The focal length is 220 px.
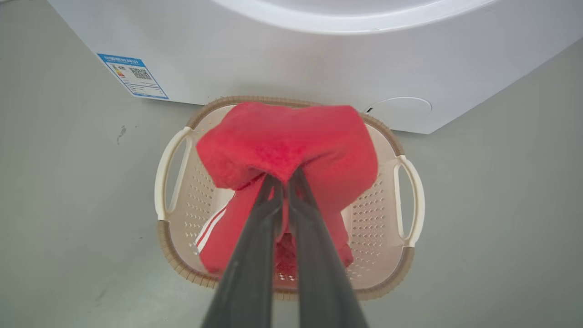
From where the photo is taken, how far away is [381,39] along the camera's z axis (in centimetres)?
25.9

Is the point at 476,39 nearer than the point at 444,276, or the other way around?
the point at 476,39

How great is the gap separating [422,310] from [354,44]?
44.5 cm

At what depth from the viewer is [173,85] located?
38.9 cm

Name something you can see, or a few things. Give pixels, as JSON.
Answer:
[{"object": "basket", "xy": [411, 200]}, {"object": "red garment", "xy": [292, 136]}]

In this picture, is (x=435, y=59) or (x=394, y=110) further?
(x=394, y=110)

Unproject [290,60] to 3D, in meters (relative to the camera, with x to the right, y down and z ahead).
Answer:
(0.001, -0.133, 0.306)

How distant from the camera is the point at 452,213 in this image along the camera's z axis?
1.467 ft

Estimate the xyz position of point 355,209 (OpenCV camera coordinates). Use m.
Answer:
(0.115, 0.089, 0.393)

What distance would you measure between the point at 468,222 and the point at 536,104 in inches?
16.88

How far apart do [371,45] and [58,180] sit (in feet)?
1.787

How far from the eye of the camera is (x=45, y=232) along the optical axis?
34.8cm

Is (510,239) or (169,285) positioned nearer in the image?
(169,285)

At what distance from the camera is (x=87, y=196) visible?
37.4 cm

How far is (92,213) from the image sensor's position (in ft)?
1.201

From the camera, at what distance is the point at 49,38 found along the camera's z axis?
0.481 meters

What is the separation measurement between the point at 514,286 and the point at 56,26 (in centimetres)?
113.1

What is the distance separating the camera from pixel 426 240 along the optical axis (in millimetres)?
423
